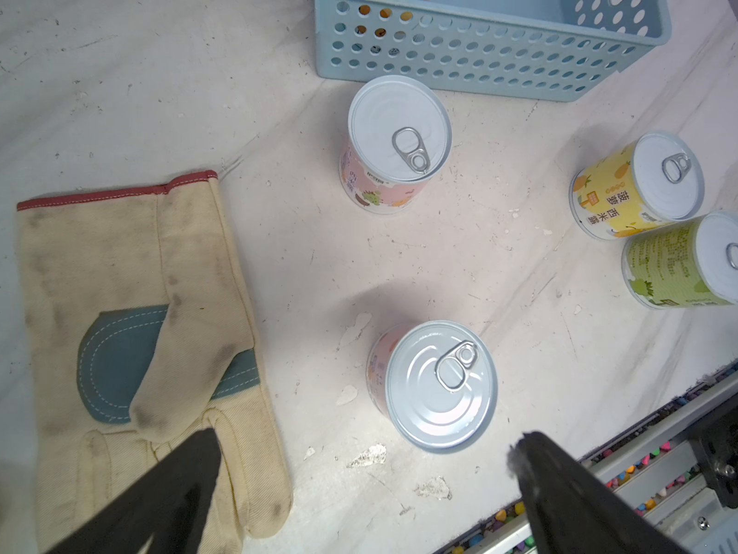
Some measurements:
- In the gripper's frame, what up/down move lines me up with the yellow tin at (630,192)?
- Up by 0.028 m.
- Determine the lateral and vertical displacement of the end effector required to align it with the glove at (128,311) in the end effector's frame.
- Left by 0.165 m / down by 0.029 m.
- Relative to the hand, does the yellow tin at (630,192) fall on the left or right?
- Right.
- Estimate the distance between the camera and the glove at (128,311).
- 0.211 m.
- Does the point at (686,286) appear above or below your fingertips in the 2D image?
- Above.
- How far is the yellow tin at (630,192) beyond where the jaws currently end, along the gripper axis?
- 0.193 m.
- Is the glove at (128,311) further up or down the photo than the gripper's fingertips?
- Up.
